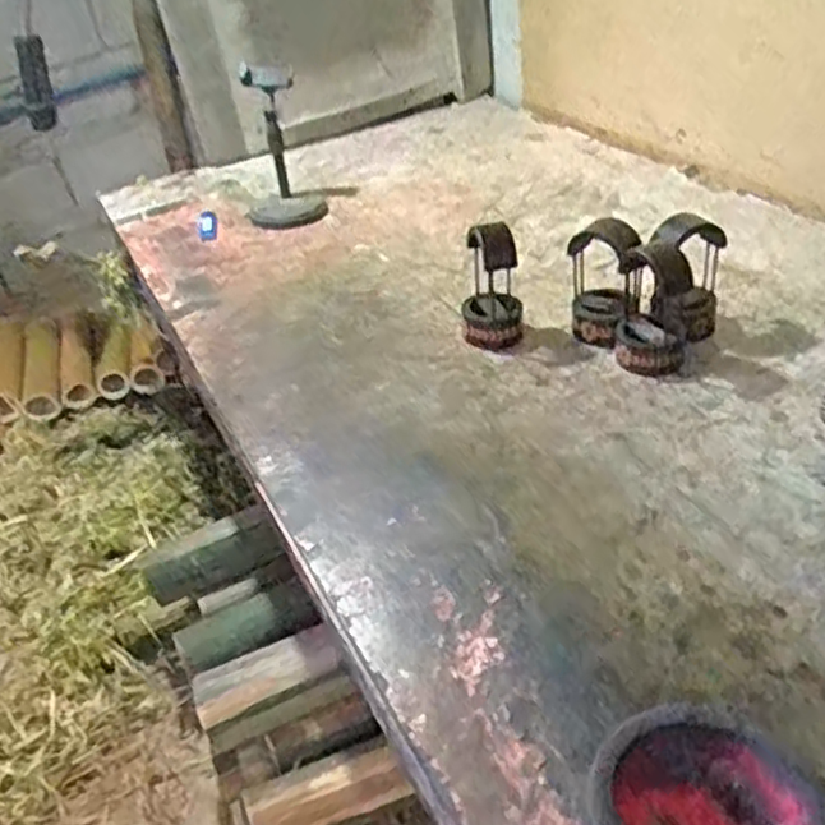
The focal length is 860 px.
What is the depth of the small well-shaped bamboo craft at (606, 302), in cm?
87.8
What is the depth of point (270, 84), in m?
1.175
